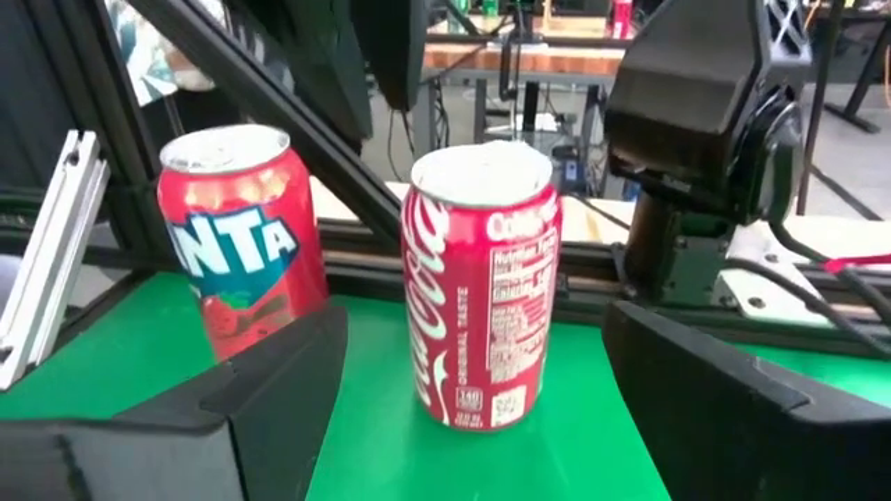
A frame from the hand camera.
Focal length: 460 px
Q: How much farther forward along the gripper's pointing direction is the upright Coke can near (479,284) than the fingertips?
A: 54 mm
